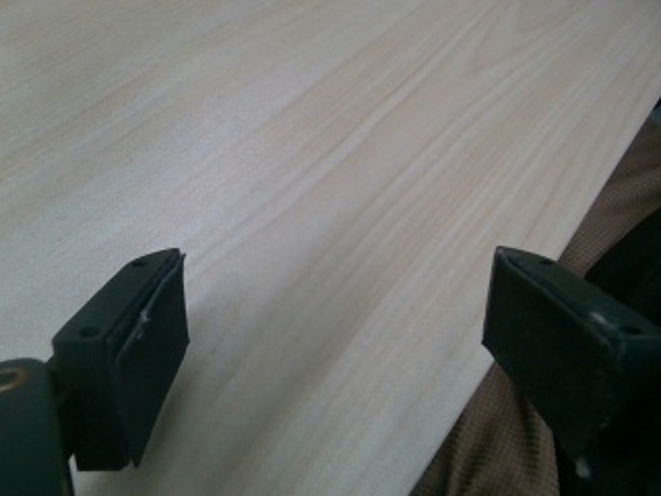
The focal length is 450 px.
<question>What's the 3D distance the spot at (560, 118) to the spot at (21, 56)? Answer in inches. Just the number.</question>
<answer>8.1</answer>
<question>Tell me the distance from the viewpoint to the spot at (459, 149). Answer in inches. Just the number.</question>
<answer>6.9</answer>
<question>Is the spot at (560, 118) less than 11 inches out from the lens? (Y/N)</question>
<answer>Y.</answer>
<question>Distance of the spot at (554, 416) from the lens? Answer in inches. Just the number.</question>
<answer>3.2</answer>
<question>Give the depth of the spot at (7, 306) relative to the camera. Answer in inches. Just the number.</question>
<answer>4.2</answer>
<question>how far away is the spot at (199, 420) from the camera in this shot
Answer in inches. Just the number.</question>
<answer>4.4</answer>
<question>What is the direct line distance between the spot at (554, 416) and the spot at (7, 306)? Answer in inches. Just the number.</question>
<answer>4.9</answer>
